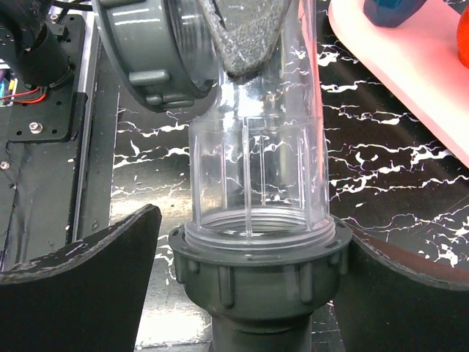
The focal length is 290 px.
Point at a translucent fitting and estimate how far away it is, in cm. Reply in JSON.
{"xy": [259, 153], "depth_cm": 8.7}
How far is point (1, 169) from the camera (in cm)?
32.4
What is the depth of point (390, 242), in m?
0.329
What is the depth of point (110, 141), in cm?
35.6
